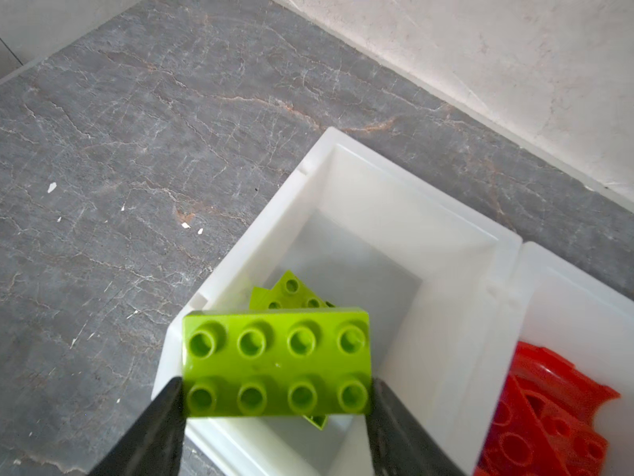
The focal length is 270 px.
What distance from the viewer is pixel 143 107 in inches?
9.85

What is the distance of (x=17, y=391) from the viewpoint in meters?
0.154

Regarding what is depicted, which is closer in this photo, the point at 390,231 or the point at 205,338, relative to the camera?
the point at 205,338

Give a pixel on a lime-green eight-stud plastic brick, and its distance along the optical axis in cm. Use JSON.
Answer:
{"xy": [277, 358], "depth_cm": 7.7}

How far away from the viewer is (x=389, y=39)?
312 mm

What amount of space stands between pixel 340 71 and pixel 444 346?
10.94 inches

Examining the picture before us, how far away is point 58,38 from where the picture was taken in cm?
31.5

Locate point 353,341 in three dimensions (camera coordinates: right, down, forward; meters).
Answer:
(0.010, 0.029, 0.082)

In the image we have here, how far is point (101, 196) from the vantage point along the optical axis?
211mm

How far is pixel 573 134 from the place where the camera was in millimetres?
280

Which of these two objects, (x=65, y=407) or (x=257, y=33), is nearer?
(x=65, y=407)

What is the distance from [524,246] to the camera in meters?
0.156

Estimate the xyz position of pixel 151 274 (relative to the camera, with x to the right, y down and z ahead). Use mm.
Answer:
(-132, 27, 194)

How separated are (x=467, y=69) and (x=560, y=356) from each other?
24.6 cm

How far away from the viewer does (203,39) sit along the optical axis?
29.5 cm

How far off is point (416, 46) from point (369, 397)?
1.097ft

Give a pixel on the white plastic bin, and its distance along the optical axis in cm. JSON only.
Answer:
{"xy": [419, 214], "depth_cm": 17.2}

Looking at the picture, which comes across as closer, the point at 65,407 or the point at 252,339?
the point at 252,339

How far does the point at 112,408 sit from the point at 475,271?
0.238m
